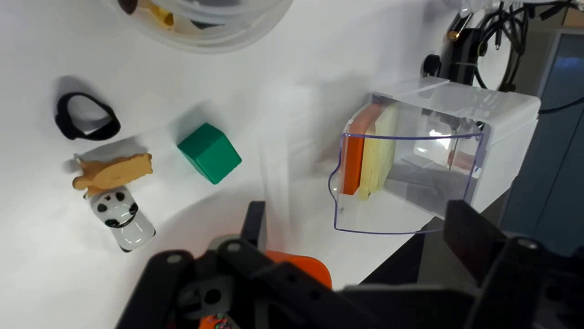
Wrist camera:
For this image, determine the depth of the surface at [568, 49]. 291.7 centimetres.
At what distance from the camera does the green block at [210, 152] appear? 24.6 centimetres.
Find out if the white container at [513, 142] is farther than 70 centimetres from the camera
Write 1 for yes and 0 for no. 0
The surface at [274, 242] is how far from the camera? 38.1 centimetres.
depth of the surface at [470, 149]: 32.8 centimetres.
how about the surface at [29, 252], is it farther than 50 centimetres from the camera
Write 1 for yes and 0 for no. 0
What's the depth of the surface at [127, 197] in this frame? 23.2 centimetres.
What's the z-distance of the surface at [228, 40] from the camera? 16.7 centimetres.
